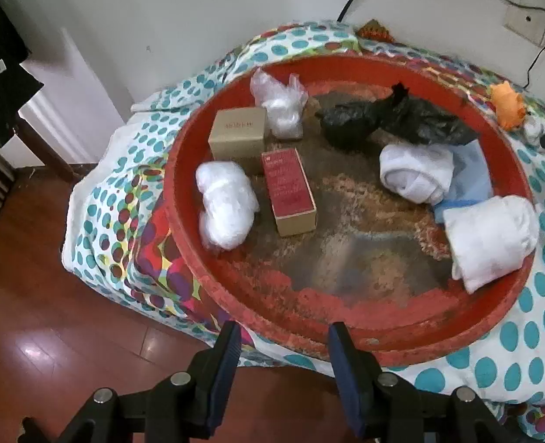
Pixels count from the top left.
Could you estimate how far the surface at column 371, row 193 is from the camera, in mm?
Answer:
215 millimetres
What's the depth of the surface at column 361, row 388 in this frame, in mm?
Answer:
66 millimetres
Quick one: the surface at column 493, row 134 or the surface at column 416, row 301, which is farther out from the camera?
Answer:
the surface at column 493, row 134
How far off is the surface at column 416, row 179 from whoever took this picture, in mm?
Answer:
176 millimetres
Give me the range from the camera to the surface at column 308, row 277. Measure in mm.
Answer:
186 millimetres
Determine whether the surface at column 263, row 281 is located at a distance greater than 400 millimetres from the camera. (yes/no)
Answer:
no
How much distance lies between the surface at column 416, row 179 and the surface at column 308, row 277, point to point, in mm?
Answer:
109 millimetres
